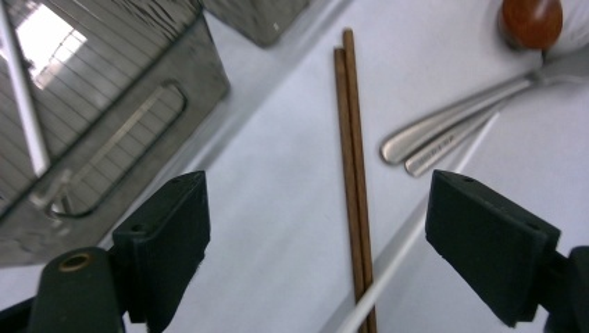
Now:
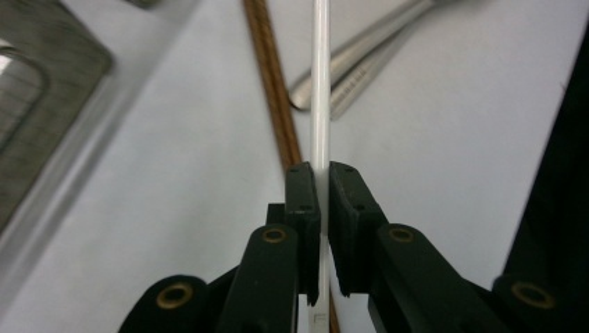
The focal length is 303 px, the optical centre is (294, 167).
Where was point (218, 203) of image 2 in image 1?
[300, 234]
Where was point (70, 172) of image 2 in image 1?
hidden
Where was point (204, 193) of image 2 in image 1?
[289, 222]
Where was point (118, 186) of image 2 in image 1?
[215, 201]
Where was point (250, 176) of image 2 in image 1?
[332, 215]
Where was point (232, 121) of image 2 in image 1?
[324, 161]
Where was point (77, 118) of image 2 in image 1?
[191, 134]
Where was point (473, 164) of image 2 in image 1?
hidden
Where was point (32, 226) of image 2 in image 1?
hidden
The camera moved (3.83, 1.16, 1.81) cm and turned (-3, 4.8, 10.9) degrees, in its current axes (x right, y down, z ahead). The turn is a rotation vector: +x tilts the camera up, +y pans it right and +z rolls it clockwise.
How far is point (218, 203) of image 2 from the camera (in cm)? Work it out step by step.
In image 1: (300, 234)
Lens distortion: small
Corrected for the turn = (300, 234) rotated by (3, -4.8, -10.9) degrees = (286, 218)
Shift in x = 286 − 218 = 68 px
Pixels from centre = 286 − 294 = -8 px
Depth = (focal length × move right − pixels from centre × move ahead) / shift = (303 × 3.83 − (-8) × 1.81) / 68 = (1160.49 − (-14.48)) / 68 = 1174.97 / 68 = 17.3 cm
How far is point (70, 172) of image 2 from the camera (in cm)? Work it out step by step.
In image 1: hidden, so can't triangulate
Estimated depth ≈ 17.2 cm
